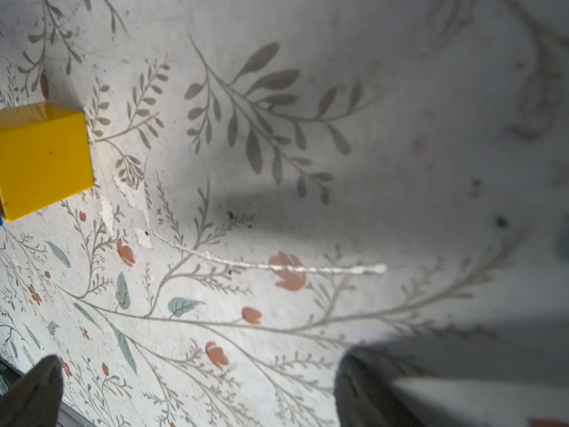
So how far away from us is pixel (310,333) in this picture? Use a full sentence. -> Pixel (310,333) has a depth from the camera of 107 millimeters.
How far into the scene is pixel (154,304), counting from the camera? Use a full sentence. -> By my estimate, pixel (154,304) is 143 millimeters from the camera.
How far away from the viewer does pixel (110,329) sit? Use a full sentence. -> The z-distance from the camera to pixel (110,329) is 175 millimeters.
